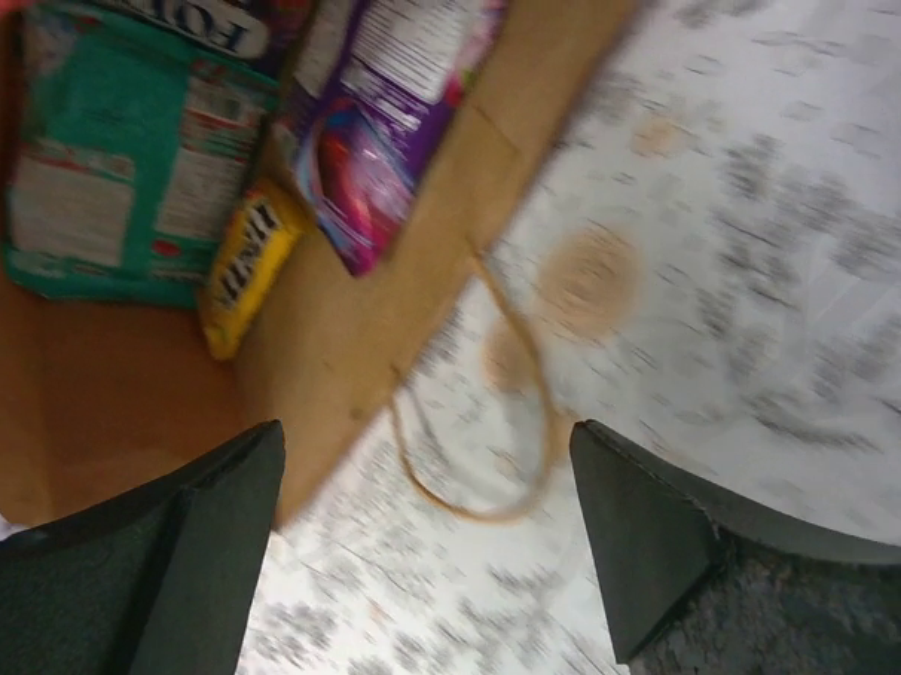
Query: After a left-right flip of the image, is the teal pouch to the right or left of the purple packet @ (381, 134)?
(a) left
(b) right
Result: b
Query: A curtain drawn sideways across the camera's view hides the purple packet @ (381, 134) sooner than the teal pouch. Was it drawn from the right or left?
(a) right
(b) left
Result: a
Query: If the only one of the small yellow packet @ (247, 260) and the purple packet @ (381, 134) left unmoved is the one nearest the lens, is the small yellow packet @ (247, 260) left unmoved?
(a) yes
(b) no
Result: b
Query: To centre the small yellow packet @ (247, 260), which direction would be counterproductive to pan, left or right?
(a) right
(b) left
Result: a
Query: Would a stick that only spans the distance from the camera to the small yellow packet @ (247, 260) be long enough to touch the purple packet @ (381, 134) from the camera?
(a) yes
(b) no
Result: a
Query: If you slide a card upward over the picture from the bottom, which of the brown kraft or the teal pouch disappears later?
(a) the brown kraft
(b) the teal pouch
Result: b
